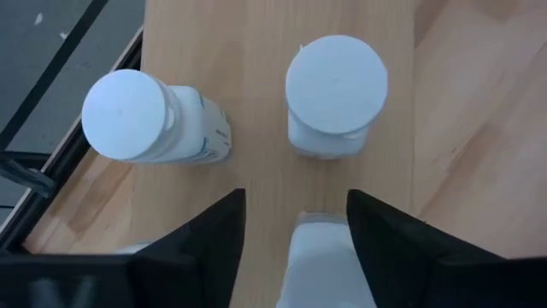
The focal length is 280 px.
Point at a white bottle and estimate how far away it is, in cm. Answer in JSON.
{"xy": [152, 123], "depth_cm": 11.4}
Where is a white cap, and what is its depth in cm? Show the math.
Location: (124, 110)
Edges: (124, 69), (124, 159)
Span in the image = 159 - 69 = 90 px
Actual span ~ 3.8 cm
Distance = focal length * actual span / span in the image = 280 * 3.8 / 90 = 11.8 cm
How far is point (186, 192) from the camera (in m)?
0.197
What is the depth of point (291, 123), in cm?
12.4
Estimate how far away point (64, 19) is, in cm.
136.4
